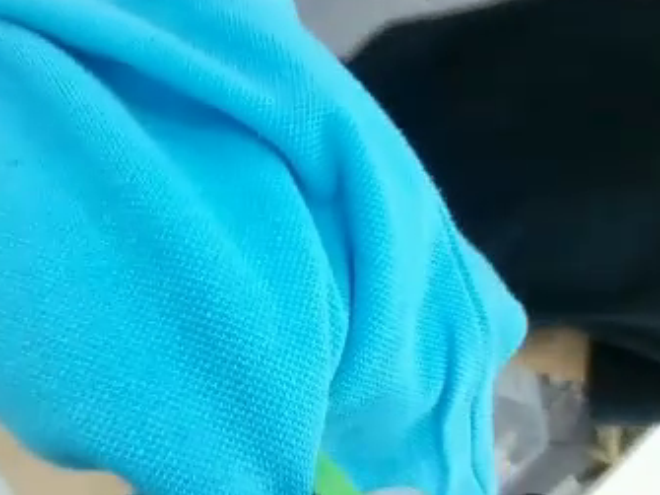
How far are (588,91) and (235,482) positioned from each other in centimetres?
53.1

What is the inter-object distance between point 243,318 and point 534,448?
221.6 cm

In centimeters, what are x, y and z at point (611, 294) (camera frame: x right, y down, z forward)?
(24.3, 3.9, 58.5)

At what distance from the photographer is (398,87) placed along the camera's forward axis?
0.727 m

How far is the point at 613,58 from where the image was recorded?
53.8cm

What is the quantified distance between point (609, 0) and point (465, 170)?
20.7 cm

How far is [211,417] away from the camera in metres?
0.109

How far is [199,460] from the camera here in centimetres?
10.7

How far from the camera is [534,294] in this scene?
2.114 ft

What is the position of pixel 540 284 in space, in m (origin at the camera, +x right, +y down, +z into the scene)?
(0.192, 0.033, 0.634)

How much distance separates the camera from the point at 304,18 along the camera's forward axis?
1624mm

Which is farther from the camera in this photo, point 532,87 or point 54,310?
point 532,87

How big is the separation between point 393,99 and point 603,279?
0.283 m

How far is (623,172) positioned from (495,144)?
0.128 metres

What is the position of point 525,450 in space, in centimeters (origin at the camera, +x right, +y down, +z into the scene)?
(61.6, 62.7, 212.7)

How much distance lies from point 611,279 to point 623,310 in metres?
0.030

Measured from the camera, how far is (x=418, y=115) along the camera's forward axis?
0.701 meters

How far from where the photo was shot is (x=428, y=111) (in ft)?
2.273

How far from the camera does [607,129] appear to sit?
0.547 m
